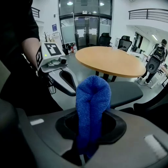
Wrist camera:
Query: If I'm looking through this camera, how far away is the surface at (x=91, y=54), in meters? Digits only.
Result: 0.533
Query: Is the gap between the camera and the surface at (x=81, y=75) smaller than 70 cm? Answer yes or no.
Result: no
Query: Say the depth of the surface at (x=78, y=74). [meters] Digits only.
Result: 1.535
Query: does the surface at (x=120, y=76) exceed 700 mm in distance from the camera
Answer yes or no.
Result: no
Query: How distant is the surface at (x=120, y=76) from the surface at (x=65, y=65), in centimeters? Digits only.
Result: 34.5
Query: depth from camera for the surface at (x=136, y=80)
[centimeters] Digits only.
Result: 105.1
